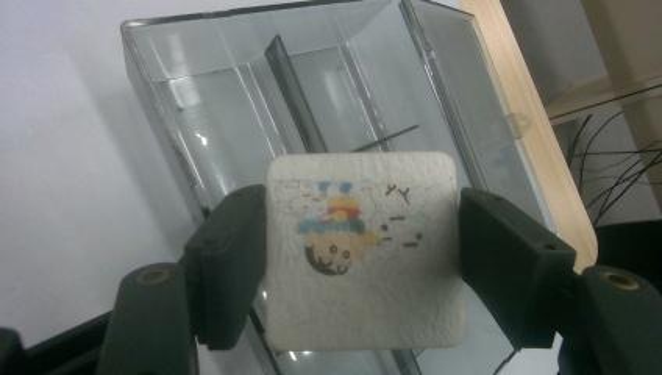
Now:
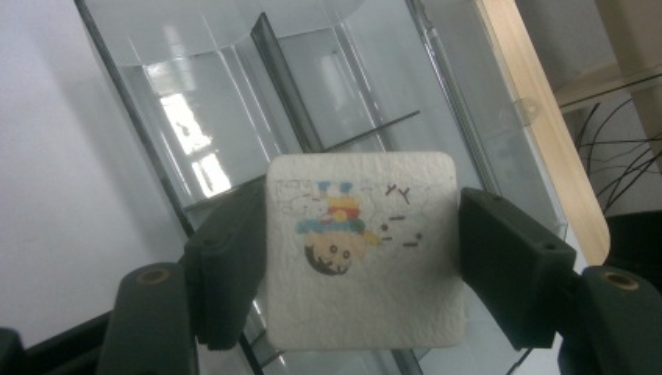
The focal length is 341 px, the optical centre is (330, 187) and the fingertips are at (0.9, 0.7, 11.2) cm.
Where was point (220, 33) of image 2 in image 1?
[237, 52]
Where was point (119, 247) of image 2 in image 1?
[143, 247]
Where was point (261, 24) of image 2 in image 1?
[275, 44]
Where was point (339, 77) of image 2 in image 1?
[344, 91]
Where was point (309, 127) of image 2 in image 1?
[318, 140]
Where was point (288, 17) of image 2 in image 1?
[299, 38]
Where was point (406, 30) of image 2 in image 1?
[406, 49]
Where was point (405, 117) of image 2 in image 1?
[404, 131]
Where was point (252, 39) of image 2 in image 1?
[265, 57]
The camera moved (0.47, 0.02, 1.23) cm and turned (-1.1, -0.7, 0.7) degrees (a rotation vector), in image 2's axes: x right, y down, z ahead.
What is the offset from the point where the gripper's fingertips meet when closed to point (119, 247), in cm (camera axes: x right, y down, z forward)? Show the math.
Match in image 1: (143, 247)
Lens distortion: small
With the camera's turn undone = (143, 247) rotated by (1.1, 0.7, -0.7) degrees = (150, 242)
Parallax in x = 150 - 119 = 31 px
Pixels from centre = 150 - 330 = -180 px
Depth = (focal length * move right - pixels from centre * move ahead) / parallax = (341 * 0.47 - (-180) * 1.23) / 31 = (160.27 - (-221.4)) / 31 = 381.67 / 31 = 12.3 cm
Right of the camera = (x - centre x) * depth / focal length = (119 - 330) * 12.3 / 341 = -7.6 cm
Down from the camera = (y - centre y) * depth / focal length = (247 - 187) * 12.3 / 341 = 2.2 cm
Offset = (right, down, depth) - fingertips = (-7.6, 2.2, 12.3) - (0.9, 0.7, 11.2) = (-8.5, 1.5, 1.1) cm
Between the fingers? no
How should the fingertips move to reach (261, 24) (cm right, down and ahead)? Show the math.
Match in image 1: (275, 44)
Lens distortion: small
With the camera's turn undone = (275, 44) rotated by (1.1, 0.7, -0.7) degrees = (277, 37)
Parallax in x = 277 - 261 = 16 px
Pixels from centre = 277 - 330 = -53 px
Depth = (focal length * move right - pixels from centre * move ahead) / parallax = (341 * 0.47 - (-53) * 1.23) / 16 = (160.27 - (-65.19)) / 16 = 225.46 / 16 = 14.1 cm
Right of the camera = (x - centre x) * depth / focal length = (261 - 330) * 14.1 / 341 = -2.9 cm
Down from the camera = (y - centre y) * depth / focal length = (24 - 187) * 14.1 / 341 = -6.7 cm
Offset = (right, down, depth) - fingertips = (-2.9, -6.7, 14.1) - (0.9, 0.7, 11.2) = (-3.8, -7.4, 2.9) cm
Between the fingers? no
